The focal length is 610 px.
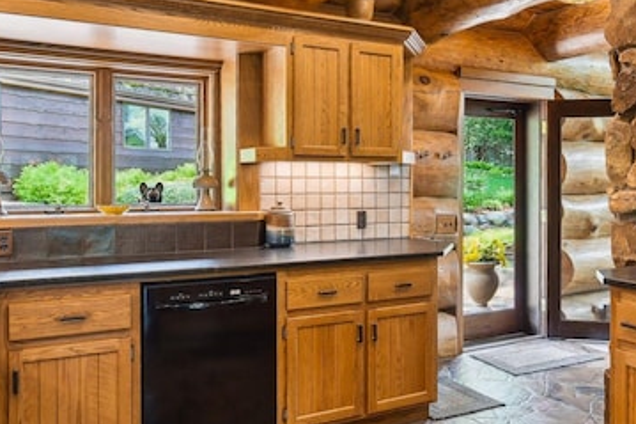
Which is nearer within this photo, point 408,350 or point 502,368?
point 408,350

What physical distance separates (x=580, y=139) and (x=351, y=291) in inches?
124

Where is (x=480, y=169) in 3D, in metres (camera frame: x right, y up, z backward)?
(1.39, 0.36, -5.12)

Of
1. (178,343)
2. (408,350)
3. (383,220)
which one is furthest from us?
(383,220)

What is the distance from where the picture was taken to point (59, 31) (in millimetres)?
3051

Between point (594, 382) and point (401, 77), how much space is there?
2.36m

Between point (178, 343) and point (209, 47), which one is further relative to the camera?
point (209, 47)

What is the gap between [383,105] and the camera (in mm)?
3620

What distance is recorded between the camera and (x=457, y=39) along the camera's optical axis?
4544 mm

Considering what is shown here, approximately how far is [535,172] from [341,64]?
2.46 m

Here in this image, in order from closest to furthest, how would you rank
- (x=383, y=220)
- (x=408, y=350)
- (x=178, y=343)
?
(x=178, y=343) → (x=408, y=350) → (x=383, y=220)

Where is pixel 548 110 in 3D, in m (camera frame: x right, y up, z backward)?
(1.92, 0.84, -4.98)

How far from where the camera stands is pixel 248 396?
2.90 m

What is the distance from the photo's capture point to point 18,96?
3283mm

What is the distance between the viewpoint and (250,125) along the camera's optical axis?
3622mm

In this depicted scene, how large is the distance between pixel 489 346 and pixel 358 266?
223 centimetres

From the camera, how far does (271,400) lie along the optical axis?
9.66ft

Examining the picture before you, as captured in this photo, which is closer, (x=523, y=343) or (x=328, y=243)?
(x=328, y=243)

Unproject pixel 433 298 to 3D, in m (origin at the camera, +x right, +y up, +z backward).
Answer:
(0.64, -0.48, -3.36)

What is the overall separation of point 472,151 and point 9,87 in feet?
11.2

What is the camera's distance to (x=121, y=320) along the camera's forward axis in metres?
2.64

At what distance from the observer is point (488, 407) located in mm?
3581

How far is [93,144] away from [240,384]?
1564 mm
